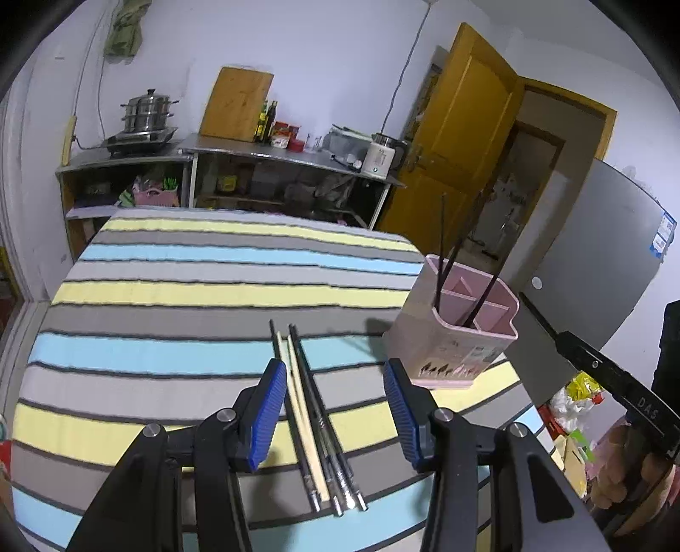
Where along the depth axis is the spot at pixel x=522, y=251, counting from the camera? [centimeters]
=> Approximately 245.0 cm
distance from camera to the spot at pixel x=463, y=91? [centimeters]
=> Approximately 108.9 cm
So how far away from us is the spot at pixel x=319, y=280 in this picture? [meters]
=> Approximately 0.429 m
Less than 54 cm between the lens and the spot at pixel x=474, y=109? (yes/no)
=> No
